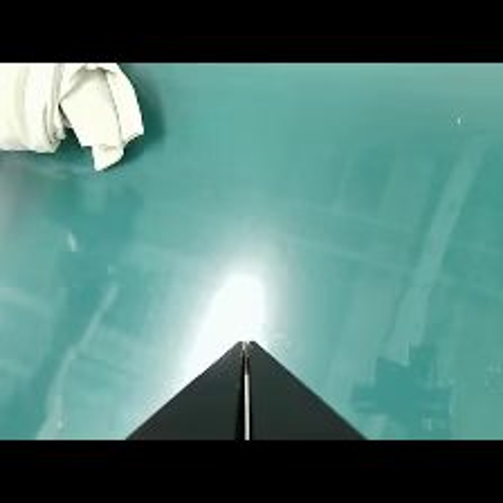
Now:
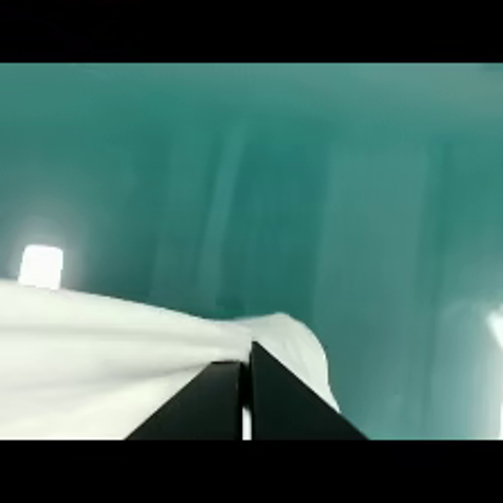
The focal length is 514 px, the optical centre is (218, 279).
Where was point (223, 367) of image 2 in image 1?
on the gripper
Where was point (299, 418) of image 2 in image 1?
on the gripper
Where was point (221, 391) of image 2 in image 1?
on the gripper
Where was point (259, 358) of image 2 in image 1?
on the gripper
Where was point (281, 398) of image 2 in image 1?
on the gripper
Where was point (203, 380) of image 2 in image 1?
on the gripper
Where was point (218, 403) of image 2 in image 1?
on the gripper
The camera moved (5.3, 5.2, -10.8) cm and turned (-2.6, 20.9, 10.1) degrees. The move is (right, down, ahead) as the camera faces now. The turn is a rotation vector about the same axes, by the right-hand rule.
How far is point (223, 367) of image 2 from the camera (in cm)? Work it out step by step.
Match in image 1: it moves with the camera, so can't triangulate
Depth by eye ≈ 14.4 cm
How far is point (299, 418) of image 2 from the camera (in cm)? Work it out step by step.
Match in image 1: it moves with the camera, so can't triangulate
Depth by eye ≈ 11.4 cm
